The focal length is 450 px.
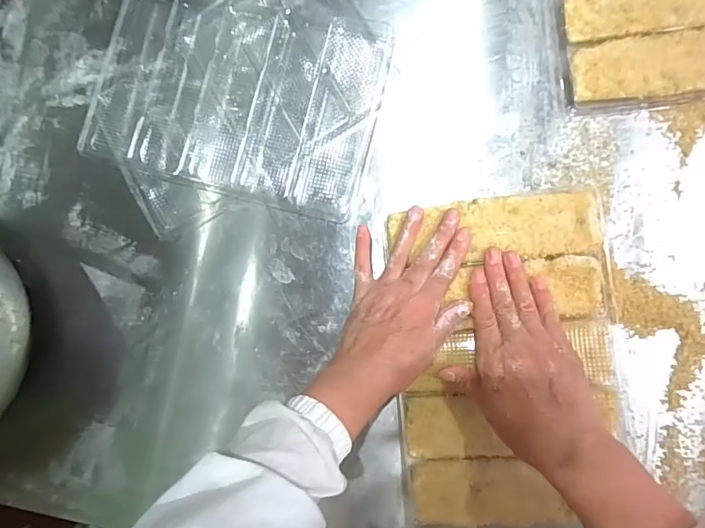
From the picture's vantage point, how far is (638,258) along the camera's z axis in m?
0.422

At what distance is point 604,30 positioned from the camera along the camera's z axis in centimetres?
42.2

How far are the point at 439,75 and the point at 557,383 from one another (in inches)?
12.64

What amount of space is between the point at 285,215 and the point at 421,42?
0.761 ft

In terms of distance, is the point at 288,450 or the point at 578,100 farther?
the point at 578,100

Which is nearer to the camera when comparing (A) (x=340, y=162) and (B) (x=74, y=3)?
(A) (x=340, y=162)

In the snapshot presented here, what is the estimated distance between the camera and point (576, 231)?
16.16 inches

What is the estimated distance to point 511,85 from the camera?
1.504ft

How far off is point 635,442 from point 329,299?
31.2 centimetres

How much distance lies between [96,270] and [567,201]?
19.94 inches

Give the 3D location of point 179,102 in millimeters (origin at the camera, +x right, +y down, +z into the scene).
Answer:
(-199, -187, 526)

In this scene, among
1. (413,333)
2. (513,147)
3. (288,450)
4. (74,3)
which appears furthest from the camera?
(74,3)

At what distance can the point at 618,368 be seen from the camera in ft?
1.349

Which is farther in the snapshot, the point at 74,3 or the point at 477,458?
the point at 74,3

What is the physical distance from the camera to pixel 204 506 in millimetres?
279

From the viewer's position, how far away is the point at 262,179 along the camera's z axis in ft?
1.617

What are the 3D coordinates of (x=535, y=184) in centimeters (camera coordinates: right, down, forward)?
(18.2, -7.9, 44.6)

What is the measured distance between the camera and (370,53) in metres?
0.470

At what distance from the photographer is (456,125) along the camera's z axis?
1.532 ft

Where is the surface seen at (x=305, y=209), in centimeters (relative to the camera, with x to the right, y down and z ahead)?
(-5.0, -5.8, 48.2)

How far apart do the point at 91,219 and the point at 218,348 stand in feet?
0.709

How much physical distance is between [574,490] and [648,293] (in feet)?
0.681

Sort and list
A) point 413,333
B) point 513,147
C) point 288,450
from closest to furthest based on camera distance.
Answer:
point 288,450 → point 413,333 → point 513,147
